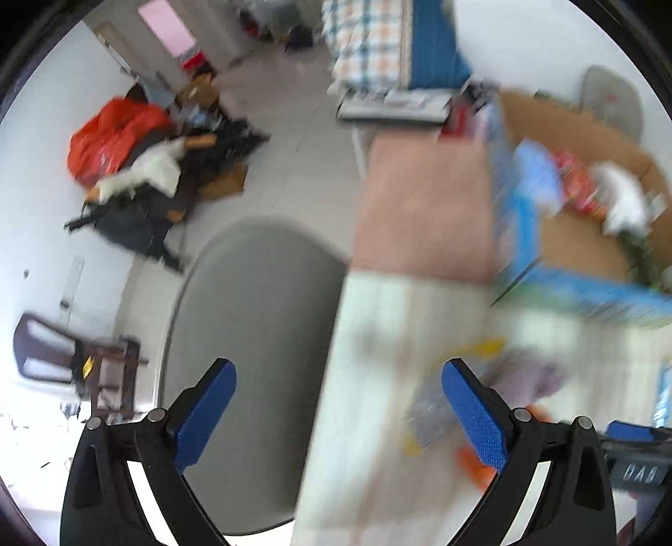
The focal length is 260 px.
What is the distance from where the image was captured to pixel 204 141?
1117 mm

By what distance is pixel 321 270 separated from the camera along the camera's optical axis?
29.3cm

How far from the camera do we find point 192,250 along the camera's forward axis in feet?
4.357

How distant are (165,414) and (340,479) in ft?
0.741

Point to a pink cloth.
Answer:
(420, 202)

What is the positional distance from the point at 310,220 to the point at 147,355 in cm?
123.8

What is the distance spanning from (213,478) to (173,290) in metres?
1.394

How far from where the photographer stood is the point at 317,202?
119.9cm

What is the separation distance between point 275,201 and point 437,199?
1.132 m

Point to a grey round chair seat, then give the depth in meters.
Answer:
(247, 336), 0.213 meters

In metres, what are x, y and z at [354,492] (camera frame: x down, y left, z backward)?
(0.215, -0.017, -0.203)

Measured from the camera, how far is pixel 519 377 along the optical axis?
17.9cm

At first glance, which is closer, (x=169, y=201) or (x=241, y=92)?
(x=169, y=201)

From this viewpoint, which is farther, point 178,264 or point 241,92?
point 241,92

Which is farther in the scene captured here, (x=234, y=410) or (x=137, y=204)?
(x=137, y=204)

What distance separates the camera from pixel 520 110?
0.203m

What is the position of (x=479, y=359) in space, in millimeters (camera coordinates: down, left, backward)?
(74, -139, -219)

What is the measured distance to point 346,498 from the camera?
0.662 ft

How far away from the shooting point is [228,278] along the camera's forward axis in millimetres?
198

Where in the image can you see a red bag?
(113, 135)
